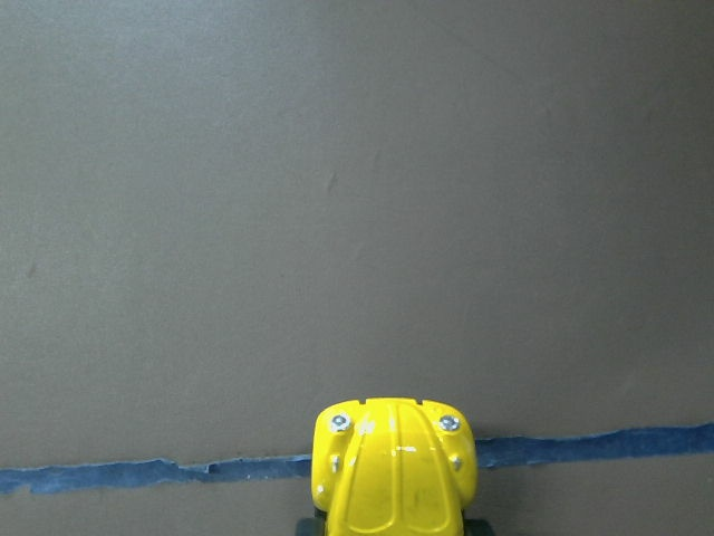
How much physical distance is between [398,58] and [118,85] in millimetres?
123

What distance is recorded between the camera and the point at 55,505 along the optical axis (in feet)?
0.61

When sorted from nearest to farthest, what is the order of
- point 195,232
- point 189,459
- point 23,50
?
point 189,459 → point 195,232 → point 23,50

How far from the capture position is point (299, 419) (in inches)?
7.42

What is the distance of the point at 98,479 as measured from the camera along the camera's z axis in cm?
18.8

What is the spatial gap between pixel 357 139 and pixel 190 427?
13.0 centimetres

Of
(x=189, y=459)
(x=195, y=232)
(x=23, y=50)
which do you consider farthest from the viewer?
(x=23, y=50)

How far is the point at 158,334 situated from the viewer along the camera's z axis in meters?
0.20

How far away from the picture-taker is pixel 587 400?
0.604 ft

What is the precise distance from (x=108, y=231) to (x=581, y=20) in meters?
0.22

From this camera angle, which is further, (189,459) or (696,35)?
(696,35)

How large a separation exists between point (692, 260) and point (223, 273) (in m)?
0.18

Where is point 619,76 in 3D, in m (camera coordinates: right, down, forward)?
(0.108, -0.080, 0.214)

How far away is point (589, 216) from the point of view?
200mm

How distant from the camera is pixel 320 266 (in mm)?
202

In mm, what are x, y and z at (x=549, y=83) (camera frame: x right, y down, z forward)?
(79, -78, 215)

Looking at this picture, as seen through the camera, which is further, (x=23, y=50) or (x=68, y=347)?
(x=23, y=50)

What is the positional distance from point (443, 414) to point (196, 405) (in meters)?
0.09

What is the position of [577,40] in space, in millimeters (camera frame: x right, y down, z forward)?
(93, -97, 219)

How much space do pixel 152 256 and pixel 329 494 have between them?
4.67 inches

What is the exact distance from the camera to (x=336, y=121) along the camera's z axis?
0.22m

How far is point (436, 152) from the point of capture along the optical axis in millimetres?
211
